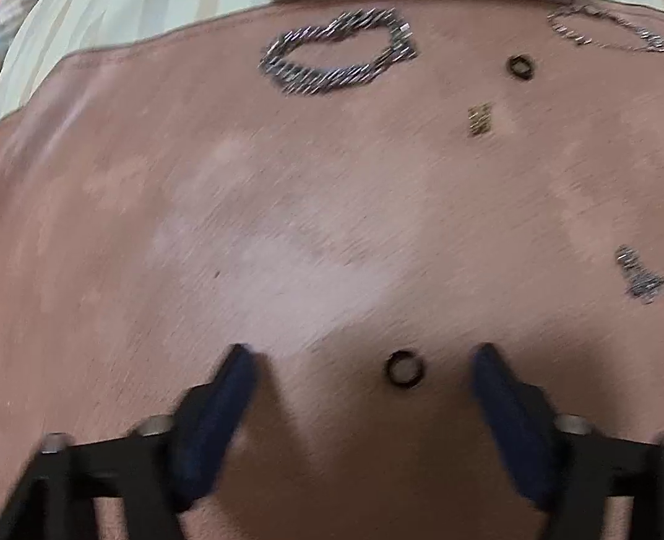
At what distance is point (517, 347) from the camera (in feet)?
0.39

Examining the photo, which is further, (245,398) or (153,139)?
(153,139)

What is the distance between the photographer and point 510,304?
12.3 centimetres

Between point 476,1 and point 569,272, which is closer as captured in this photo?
point 569,272

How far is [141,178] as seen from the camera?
0.15 metres

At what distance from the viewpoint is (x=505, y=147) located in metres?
0.14

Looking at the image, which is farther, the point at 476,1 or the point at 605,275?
the point at 476,1

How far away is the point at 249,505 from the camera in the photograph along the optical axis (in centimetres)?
11.8

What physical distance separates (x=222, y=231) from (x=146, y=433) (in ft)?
0.28

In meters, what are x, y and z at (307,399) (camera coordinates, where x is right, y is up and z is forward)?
(-0.009, -0.044, 0.124)

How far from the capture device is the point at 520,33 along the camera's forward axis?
0.15 meters

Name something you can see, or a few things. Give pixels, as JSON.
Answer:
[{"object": "black ring", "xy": [404, 370]}]

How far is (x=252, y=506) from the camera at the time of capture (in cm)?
11.8

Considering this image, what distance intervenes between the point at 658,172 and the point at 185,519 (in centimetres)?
25.4

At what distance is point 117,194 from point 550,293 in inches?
7.30

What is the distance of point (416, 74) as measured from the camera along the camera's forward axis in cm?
14.7

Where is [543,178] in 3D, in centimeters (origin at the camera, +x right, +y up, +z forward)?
(8.3, 3.6, 13.0)

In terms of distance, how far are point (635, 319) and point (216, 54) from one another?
8.90 inches
